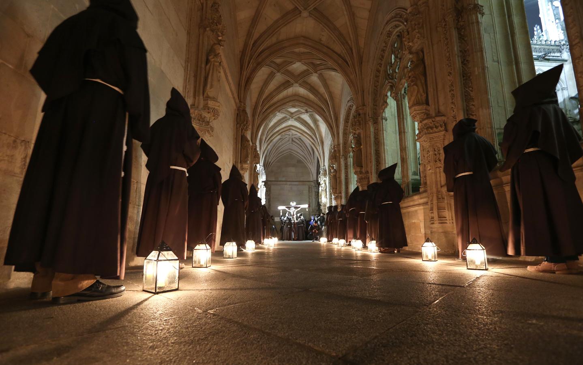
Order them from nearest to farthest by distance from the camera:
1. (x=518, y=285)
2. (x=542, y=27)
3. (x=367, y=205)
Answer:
(x=518, y=285)
(x=367, y=205)
(x=542, y=27)

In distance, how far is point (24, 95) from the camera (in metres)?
2.18

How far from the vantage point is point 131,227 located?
147 inches

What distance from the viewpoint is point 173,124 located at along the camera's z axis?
3.04 m

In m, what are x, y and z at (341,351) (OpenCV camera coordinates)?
(0.16, 0.54, 0.90)

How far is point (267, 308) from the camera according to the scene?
146 cm

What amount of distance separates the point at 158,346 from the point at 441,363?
0.90 m

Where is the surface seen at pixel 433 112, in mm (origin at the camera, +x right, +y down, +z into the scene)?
(3285, -1612, 6512)

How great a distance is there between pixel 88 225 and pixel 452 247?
6.30m

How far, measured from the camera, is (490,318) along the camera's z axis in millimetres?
1232

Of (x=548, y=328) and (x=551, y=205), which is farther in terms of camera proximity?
(x=551, y=205)

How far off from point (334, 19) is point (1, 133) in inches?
528

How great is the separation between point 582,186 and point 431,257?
1.99 metres

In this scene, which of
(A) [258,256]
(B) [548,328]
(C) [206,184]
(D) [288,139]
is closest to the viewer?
(B) [548,328]

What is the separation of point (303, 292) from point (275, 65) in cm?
1636

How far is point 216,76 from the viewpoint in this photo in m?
6.65

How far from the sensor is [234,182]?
637 cm

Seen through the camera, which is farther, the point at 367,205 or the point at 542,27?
the point at 542,27

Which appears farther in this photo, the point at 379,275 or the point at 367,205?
the point at 367,205

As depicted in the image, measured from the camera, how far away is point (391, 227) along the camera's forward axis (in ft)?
20.5

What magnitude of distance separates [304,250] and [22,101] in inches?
259

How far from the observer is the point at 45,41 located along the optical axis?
243 cm

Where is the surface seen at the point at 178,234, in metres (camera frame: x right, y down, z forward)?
(-1.23, 0.57, 3.06)
